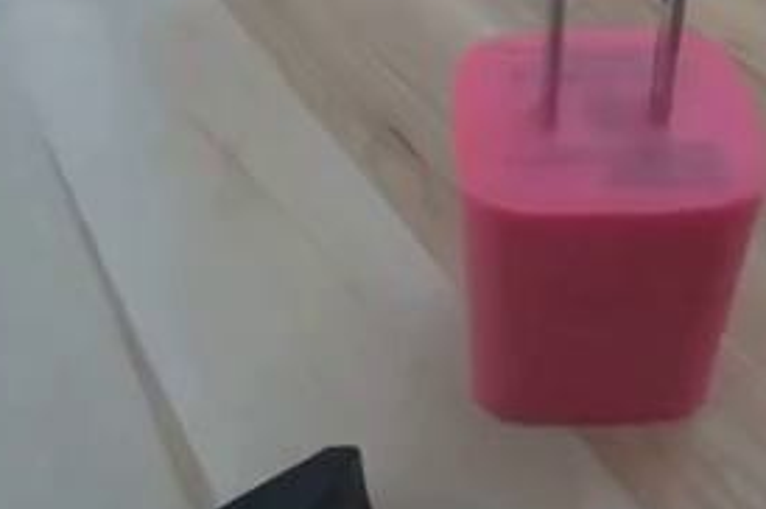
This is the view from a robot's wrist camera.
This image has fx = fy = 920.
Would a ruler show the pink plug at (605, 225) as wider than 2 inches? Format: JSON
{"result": false}

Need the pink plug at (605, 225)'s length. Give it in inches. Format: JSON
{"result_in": 1.8}

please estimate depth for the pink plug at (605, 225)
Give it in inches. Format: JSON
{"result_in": 3.5}

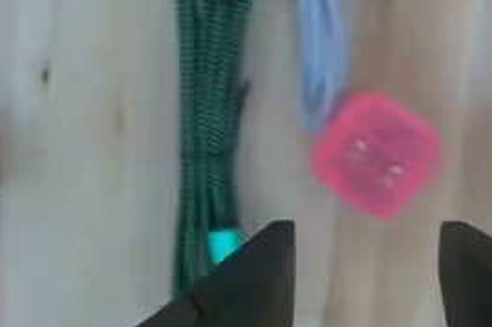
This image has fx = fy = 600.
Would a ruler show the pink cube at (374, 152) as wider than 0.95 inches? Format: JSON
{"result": true}

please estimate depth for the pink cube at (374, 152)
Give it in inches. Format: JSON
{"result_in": 7.4}

